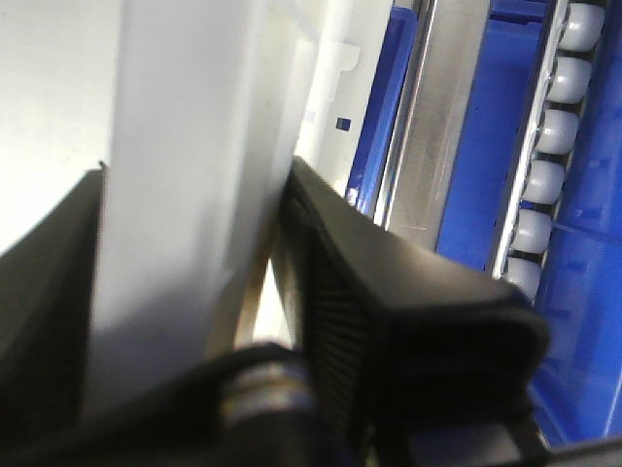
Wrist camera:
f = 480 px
Work out how far the point at 25,59 is from the camera's viewpoint. In cm, please. A rough figure will do. 27
Give me the range from the camera to the point at 324,48. In cm, please. A rough figure will do. 29
Farther one, the point at 252,32 or the point at 108,33? point at 108,33
Quick check: how far is the point at 23,200 from the point at 440,88? In cm, please. A rough figure will do. 25
Checking: how far is the point at 97,19 from the point at 25,59? In cm, please. A rough figure will do. 5
Along the viewing direction, how far away is the point at 97,19? In cm, please. A rough figure will do. 27
distance camera the point at 440,88
In cm, please. A rough figure will do. 28
What distance is there between the point at 108,33 and the point at 324,48? In cm, please. A rough figure will do. 12
